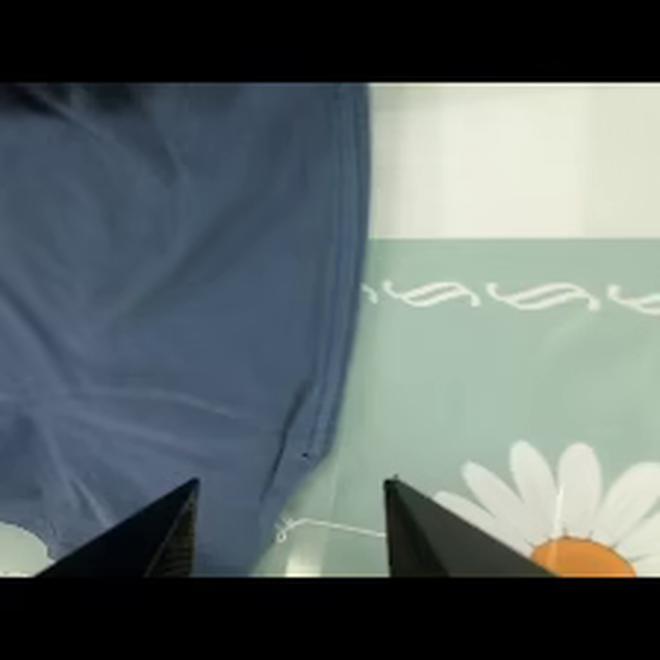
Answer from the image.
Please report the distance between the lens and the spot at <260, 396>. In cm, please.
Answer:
The distance between the lens and the spot at <260, 396> is 28.4 centimeters.
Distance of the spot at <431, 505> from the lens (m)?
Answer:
The spot at <431, 505> has a depth from the camera of 0.173 meters.
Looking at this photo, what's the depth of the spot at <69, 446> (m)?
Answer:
The estimated depth of the spot at <69, 446> from the camera is 0.362 meters.
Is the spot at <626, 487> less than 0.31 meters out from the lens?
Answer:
yes
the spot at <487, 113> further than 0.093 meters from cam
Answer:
yes
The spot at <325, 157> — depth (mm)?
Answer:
The depth of the spot at <325, 157> is 218 millimeters.
